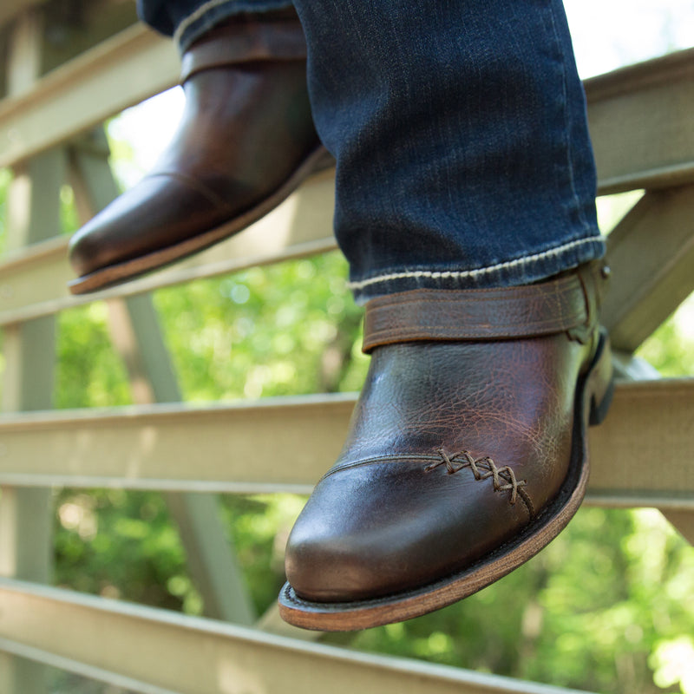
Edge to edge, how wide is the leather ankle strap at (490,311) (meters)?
0.026 m

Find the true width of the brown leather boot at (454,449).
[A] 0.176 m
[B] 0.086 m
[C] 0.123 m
[C]

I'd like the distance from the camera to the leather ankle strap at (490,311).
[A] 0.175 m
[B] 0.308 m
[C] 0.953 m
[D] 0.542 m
[D]

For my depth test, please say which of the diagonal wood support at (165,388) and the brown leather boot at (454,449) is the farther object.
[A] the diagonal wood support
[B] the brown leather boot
[A]

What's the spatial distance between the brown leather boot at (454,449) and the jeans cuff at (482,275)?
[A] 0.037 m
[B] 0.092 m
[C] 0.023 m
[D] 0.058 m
[B]

